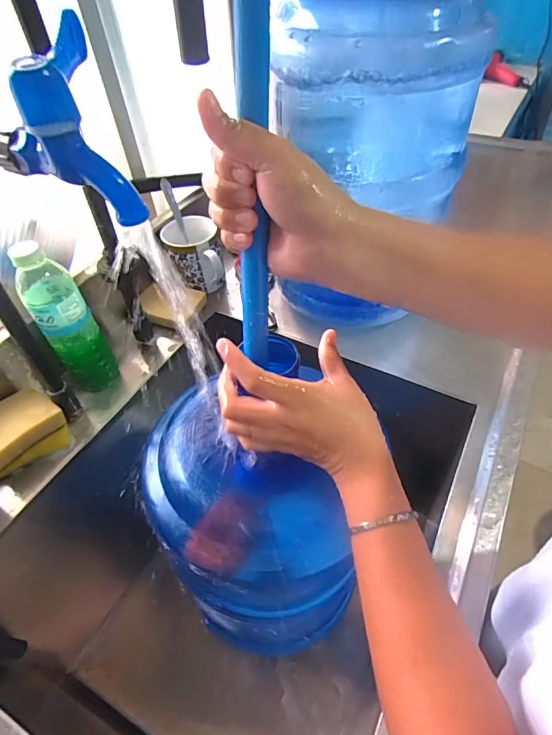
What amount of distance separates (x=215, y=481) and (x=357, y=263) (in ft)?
0.745

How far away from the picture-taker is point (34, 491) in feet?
1.751

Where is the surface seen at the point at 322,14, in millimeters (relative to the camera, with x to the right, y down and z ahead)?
(46, -350, 436)

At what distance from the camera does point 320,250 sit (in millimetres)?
272

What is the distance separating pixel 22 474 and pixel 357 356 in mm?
464

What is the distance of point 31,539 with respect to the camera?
35.90 inches

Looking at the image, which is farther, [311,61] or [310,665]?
[310,665]

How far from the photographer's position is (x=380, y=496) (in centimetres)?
31.0

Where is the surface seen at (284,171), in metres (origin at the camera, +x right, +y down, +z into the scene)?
(0.005, -0.115, 0.256)

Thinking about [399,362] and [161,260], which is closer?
[161,260]

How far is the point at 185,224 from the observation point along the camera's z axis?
0.730 m

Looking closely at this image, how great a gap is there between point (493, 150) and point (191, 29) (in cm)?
101.7

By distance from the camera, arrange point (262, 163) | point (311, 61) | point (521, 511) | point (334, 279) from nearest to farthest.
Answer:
point (262, 163), point (334, 279), point (311, 61), point (521, 511)

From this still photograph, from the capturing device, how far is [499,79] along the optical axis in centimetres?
144.9

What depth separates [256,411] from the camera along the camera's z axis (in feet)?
1.071

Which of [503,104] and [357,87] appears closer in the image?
[357,87]

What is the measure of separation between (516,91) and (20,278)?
5.707ft

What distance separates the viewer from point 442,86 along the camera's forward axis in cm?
41.9

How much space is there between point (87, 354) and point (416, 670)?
1.648 feet

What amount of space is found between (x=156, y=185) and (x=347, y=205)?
571mm

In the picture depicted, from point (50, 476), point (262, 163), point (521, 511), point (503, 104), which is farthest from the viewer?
point (503, 104)

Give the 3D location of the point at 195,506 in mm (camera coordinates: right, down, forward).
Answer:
(-72, 125, 381)

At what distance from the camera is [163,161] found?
2.533 feet
